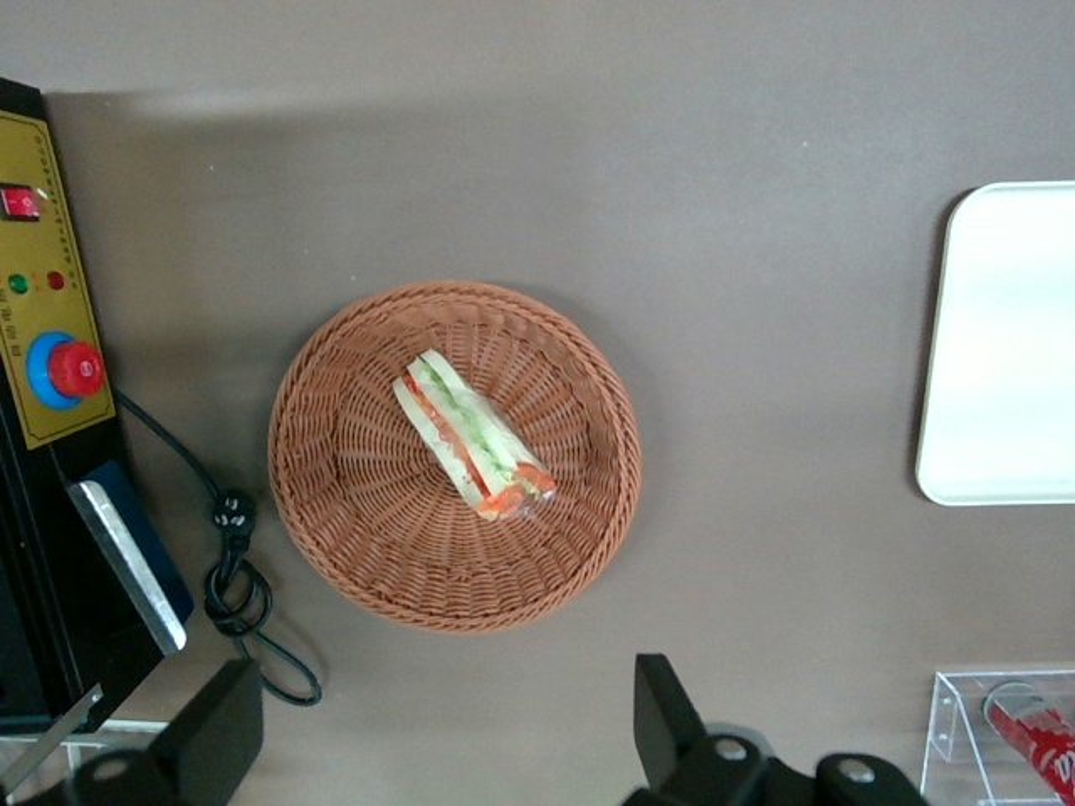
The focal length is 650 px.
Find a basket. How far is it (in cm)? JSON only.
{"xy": [351, 504], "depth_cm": 56.0}
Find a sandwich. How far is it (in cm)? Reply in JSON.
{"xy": [472, 437], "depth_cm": 49.3}
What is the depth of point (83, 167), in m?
0.523
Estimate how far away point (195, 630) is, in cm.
61.7
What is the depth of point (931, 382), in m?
0.543
